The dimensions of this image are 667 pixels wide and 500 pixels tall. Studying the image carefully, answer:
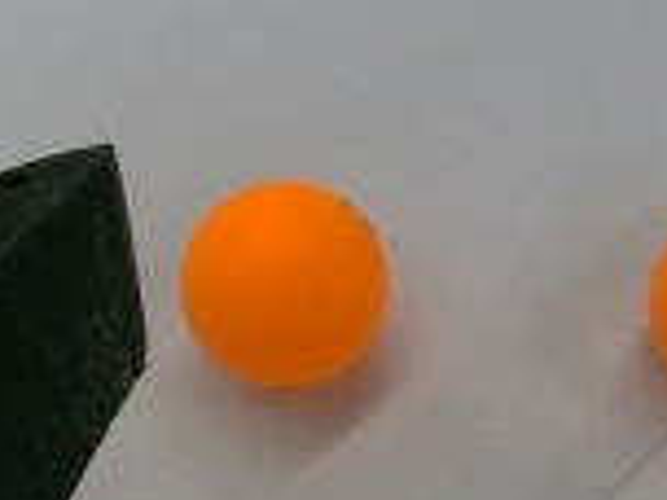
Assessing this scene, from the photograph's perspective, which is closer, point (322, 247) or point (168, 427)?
point (322, 247)

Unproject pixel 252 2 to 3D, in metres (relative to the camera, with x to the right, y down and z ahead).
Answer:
(-0.020, -0.066, 0.264)

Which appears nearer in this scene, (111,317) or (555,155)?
(111,317)

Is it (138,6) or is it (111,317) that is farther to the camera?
(138,6)

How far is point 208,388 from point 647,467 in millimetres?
90

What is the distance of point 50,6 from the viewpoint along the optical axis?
10.58 inches

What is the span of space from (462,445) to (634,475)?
35 mm

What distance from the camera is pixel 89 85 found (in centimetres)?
25.1

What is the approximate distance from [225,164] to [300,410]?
0.067 m

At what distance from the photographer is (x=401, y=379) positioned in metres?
0.198

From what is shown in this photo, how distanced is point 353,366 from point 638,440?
0.061 meters

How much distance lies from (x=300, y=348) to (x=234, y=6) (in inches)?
4.79

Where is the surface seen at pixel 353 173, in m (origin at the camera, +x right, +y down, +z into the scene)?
(0.005, -0.018, 0.229)

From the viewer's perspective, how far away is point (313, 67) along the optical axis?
0.814 ft

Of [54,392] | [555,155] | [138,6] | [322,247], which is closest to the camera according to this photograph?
[54,392]

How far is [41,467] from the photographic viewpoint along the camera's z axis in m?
0.084

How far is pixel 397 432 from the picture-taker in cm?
19.1

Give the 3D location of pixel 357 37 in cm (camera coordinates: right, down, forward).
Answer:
(0.7, -5.6, 25.4)

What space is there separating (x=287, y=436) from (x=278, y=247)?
0.136 feet

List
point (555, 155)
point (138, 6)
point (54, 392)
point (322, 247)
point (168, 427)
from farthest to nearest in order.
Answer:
point (138, 6) → point (555, 155) → point (168, 427) → point (322, 247) → point (54, 392)

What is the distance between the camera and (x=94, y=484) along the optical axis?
192 mm

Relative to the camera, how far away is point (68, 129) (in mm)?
244

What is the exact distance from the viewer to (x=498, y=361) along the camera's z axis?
19.7 centimetres
